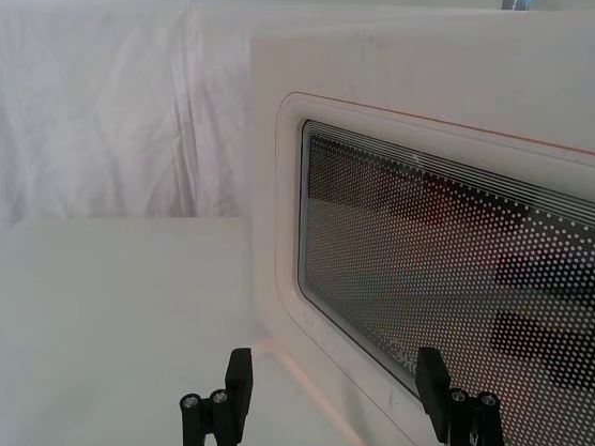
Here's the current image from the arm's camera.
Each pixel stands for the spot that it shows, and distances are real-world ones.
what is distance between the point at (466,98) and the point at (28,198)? The distance is about 70.9 centimetres.
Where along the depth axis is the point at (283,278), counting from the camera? 32.2 centimetres from the camera.
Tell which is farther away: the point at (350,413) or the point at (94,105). Farther: the point at (94,105)
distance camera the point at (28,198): Roughly 67.6 centimetres from the viewpoint.
